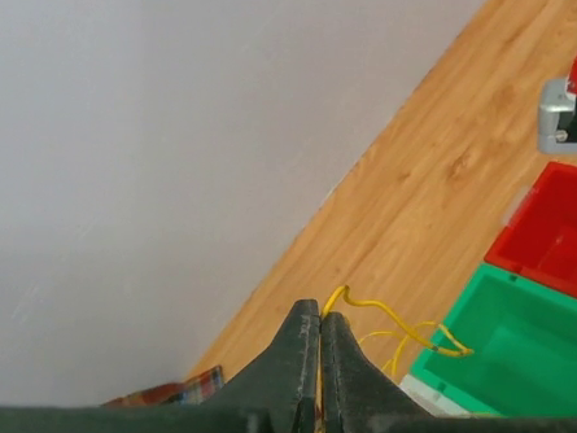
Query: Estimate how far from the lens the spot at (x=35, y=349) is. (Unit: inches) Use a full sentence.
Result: The camera is separated from the spot at (x=35, y=349) by 23.7 inches.
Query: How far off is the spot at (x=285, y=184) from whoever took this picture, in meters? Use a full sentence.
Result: The distance from the camera to the spot at (x=285, y=184) is 0.726 meters.
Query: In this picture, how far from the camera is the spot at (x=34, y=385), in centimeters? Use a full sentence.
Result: Along the camera's viewing axis, the spot at (x=34, y=385) is 61.3 centimeters out.
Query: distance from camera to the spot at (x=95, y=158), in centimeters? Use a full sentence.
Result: The spot at (x=95, y=158) appears at a camera distance of 57.6 centimeters.
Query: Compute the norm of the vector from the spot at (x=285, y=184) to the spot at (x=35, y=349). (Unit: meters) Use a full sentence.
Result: The Euclidean distance from the spot at (x=285, y=184) to the spot at (x=35, y=349) measures 0.345 meters.
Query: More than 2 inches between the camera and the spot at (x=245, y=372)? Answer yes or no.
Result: Yes.
